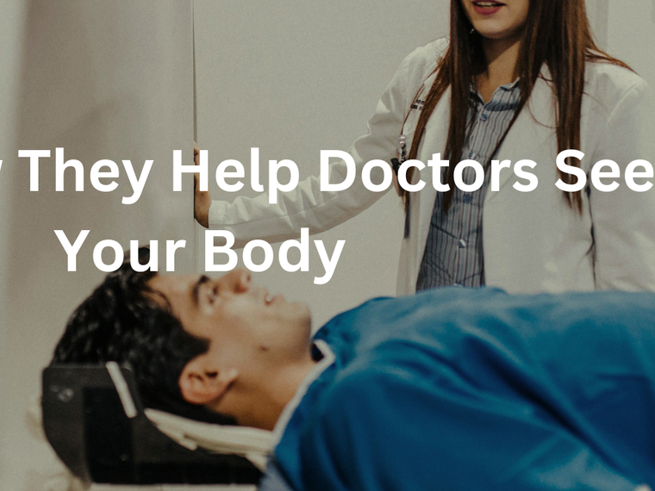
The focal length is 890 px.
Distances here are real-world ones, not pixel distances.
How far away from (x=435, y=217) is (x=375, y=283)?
1.35 metres

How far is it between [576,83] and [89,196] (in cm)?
93

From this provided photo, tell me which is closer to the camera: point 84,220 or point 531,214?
point 84,220

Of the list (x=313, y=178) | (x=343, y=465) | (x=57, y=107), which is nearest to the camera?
(x=57, y=107)

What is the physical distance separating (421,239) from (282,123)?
4.26ft

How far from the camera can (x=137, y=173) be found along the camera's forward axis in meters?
0.75

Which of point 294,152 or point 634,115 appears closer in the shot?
point 634,115

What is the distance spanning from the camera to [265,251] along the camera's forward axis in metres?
2.83

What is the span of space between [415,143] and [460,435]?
2.80ft

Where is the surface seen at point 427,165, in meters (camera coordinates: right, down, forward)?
(0.16, -0.13, 1.46)

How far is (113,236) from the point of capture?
71 cm

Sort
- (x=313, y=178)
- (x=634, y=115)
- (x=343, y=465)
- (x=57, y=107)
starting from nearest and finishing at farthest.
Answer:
(x=57, y=107), (x=343, y=465), (x=634, y=115), (x=313, y=178)

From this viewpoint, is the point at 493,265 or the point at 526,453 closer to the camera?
the point at 526,453

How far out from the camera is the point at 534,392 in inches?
31.3

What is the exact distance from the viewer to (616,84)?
1.37m

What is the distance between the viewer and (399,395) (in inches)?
28.2

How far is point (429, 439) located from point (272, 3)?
7.06 ft

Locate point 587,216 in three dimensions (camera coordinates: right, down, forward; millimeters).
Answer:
(384, -45, 1407)

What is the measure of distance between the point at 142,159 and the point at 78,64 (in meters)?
0.13

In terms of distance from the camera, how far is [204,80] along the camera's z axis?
2668mm

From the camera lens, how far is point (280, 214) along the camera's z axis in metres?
1.65

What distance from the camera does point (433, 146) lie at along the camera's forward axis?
4.82 feet

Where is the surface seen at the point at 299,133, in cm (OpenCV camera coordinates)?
(-9, -34, 272)
